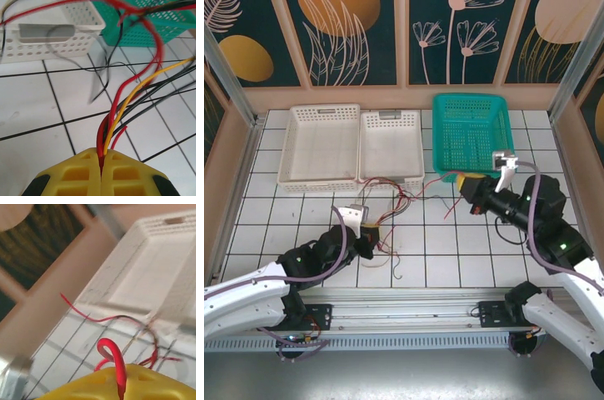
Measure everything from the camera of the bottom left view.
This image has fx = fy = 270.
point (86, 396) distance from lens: 3 in
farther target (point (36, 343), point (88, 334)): point (36, 343)
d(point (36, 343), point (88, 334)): 10 in
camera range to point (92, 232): 38 in
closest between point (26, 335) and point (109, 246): point (26, 335)
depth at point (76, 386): 3 in
